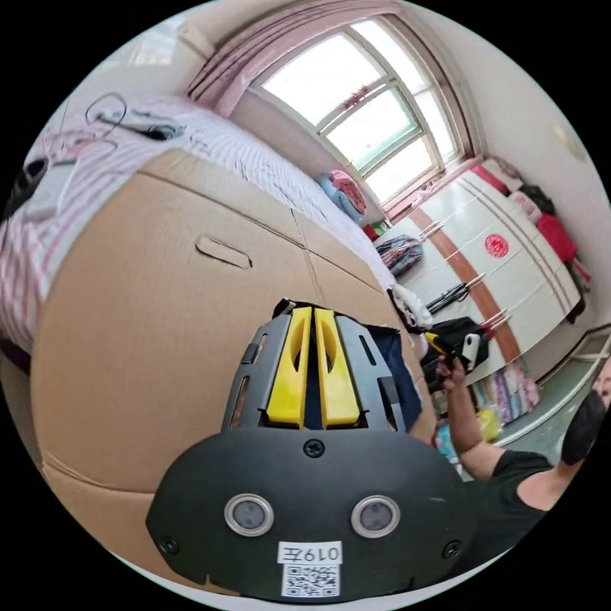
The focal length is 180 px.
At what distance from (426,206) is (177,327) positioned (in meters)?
4.28

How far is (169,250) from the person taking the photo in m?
0.26

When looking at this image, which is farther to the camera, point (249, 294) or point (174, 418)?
point (249, 294)

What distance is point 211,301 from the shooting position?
0.28 m

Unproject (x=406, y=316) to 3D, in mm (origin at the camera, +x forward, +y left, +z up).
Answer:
(1277, -766, -47)

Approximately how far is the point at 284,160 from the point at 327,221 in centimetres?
135.6

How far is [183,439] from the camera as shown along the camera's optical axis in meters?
0.14

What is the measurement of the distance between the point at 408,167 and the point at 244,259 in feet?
14.70

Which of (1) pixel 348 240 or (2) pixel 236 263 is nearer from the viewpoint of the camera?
(2) pixel 236 263

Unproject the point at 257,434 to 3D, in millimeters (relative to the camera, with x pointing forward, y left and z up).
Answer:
(50, 17, -42)

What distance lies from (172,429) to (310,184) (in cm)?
241.3

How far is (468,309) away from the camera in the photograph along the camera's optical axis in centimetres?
207.0

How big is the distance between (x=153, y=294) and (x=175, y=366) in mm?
112

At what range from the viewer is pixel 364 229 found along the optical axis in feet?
11.99

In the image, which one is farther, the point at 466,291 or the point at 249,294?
the point at 466,291

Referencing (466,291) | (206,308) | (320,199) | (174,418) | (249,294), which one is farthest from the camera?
(466,291)

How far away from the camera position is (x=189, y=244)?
0.970 feet

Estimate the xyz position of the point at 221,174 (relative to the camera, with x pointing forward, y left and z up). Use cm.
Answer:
(51.2, 32.7, 50.8)

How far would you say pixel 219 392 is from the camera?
21.2cm

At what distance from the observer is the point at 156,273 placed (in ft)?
0.72

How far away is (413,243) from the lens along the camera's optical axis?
277.8 cm

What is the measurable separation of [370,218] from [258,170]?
3.26 meters

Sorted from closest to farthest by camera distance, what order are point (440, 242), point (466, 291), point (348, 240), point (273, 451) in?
point (273, 451) → point (348, 240) → point (466, 291) → point (440, 242)
